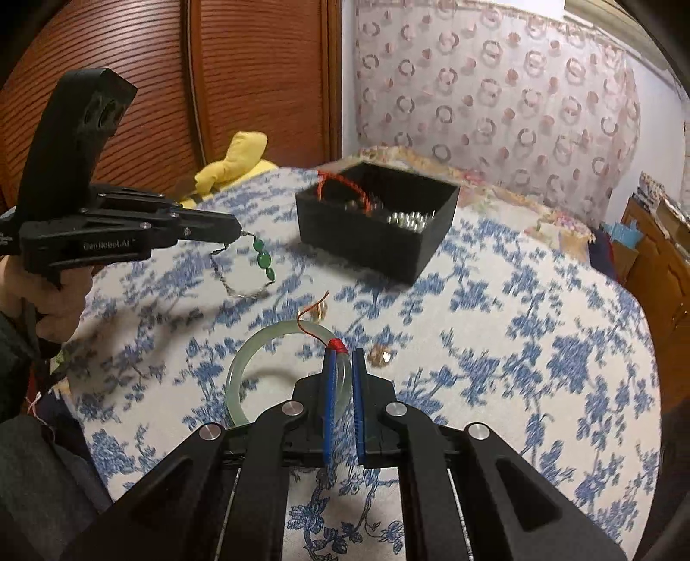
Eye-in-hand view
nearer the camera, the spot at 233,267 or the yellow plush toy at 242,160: the spot at 233,267
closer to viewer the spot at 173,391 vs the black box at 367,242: the spot at 173,391
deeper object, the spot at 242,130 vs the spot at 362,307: the spot at 242,130
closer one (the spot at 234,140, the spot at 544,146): the spot at 234,140
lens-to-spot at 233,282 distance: 24 cm
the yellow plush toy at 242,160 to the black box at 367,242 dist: 57 cm
